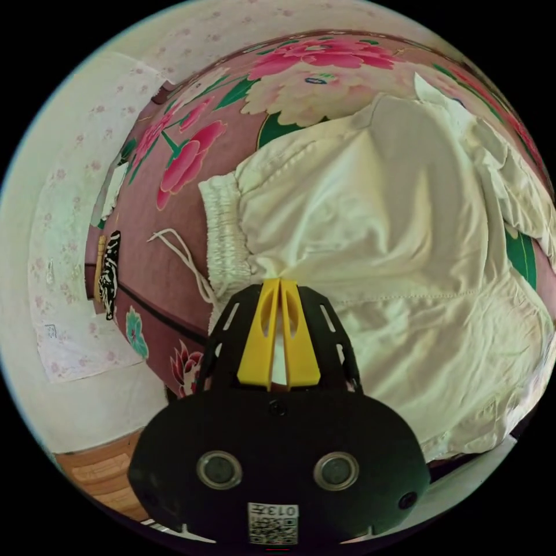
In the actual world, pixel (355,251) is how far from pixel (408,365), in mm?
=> 112 millimeters.
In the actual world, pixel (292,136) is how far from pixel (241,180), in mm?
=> 90 millimeters.
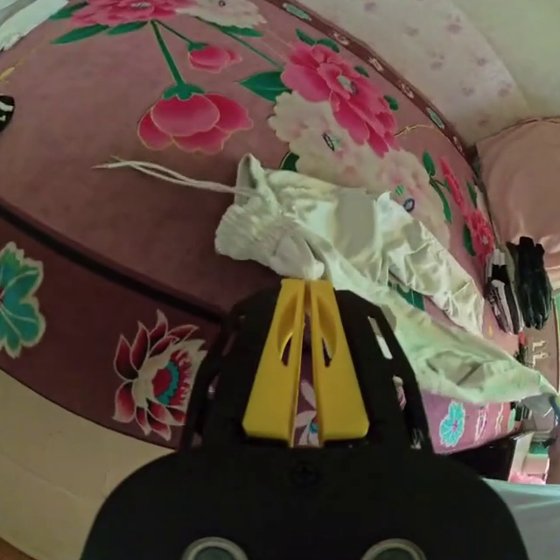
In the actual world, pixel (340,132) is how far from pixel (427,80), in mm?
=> 1207 millimeters.
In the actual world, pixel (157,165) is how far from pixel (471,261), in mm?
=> 1088 millimeters.
